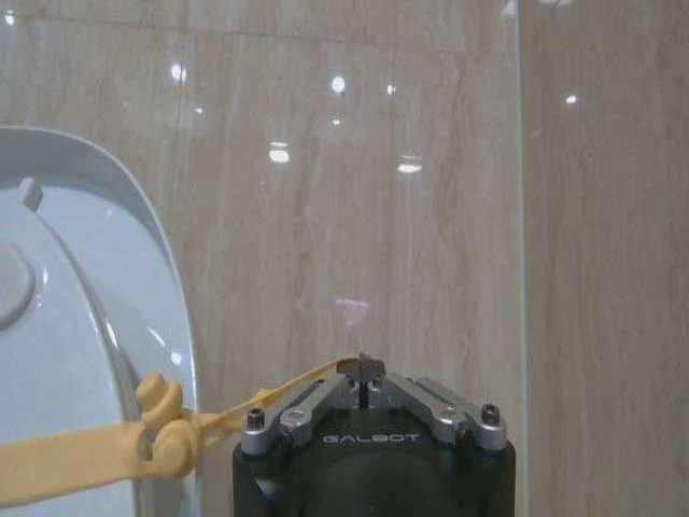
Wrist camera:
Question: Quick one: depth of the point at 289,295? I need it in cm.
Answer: 47 cm

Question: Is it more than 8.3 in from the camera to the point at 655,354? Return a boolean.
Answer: true

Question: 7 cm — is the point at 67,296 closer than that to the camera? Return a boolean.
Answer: false

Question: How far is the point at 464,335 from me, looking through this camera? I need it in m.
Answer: 0.46 m

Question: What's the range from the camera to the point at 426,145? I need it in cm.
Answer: 51 cm

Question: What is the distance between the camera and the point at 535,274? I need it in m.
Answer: 0.48 m

